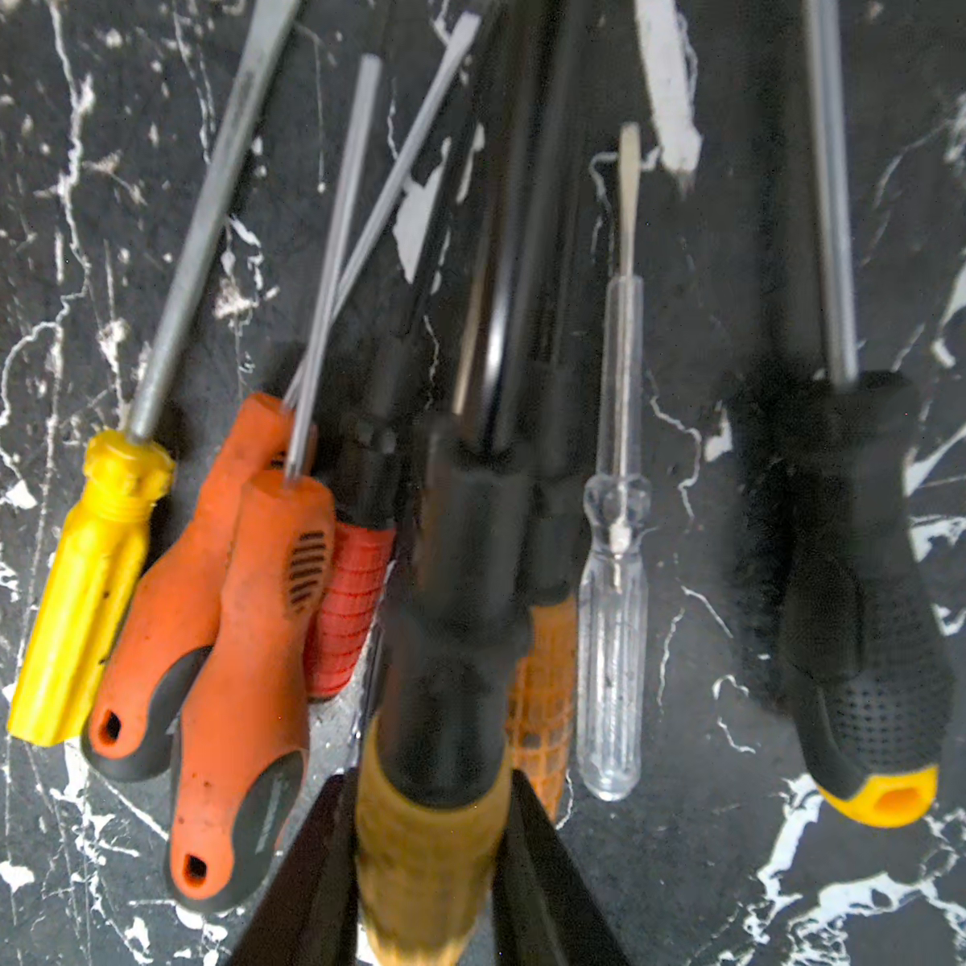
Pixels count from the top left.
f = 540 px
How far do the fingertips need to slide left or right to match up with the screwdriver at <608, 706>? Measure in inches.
1.5 in right

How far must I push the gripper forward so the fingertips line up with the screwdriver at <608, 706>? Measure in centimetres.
Approximately 2.3 cm

